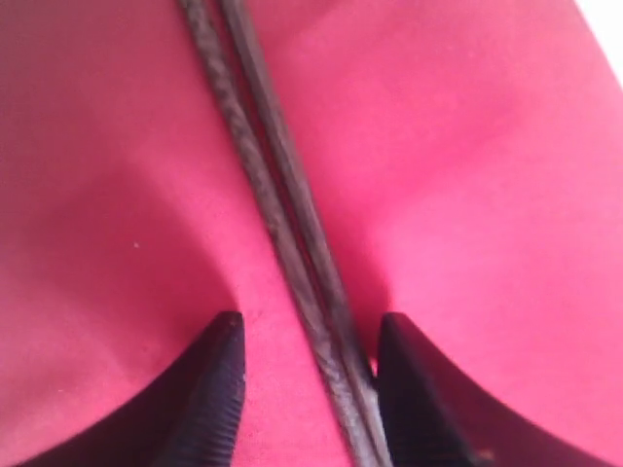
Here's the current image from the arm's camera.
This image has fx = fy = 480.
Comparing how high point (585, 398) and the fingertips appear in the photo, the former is lower.
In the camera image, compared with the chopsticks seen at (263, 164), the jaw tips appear lower.
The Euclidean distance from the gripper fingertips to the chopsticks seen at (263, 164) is 5 centimeters.
